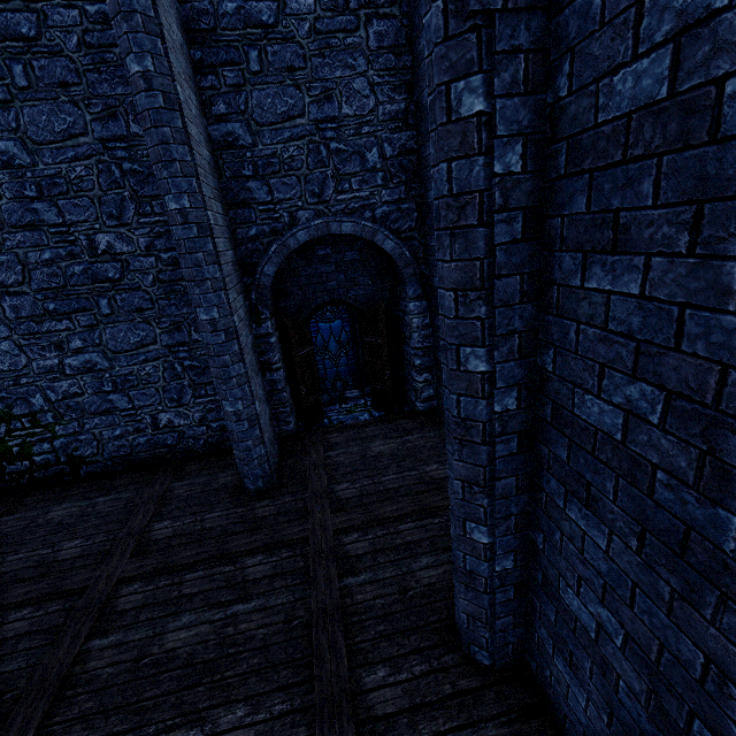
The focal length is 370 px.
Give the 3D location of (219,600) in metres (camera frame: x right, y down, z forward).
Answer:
(-1.86, 2.90, 4.59)

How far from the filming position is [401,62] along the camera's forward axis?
632cm

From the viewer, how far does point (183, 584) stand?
4.88m

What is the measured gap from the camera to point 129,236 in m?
6.45

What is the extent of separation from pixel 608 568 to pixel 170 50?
693cm

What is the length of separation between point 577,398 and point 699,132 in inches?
52.3

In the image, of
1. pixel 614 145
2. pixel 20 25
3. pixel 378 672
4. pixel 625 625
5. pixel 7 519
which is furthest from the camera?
pixel 7 519

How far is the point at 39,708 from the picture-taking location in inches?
144

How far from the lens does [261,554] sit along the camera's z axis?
5.19 m

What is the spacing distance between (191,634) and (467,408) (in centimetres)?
420

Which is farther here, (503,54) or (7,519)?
(7,519)

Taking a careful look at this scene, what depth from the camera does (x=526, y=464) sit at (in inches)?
109

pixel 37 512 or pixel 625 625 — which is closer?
pixel 625 625

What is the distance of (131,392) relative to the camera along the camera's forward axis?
288 inches

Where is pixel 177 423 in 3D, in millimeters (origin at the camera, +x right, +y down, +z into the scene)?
(-3966, 1162, 7668)

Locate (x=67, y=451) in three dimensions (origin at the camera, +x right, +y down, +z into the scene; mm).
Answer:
(-6100, 1691, 7465)

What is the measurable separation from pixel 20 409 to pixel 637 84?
32.0 feet

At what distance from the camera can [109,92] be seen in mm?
5789

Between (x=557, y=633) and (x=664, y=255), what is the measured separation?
9.43ft

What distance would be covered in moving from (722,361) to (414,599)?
4088 mm

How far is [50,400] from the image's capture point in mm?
7102

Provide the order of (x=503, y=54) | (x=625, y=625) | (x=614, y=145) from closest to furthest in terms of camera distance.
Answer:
(x=614, y=145) → (x=503, y=54) → (x=625, y=625)
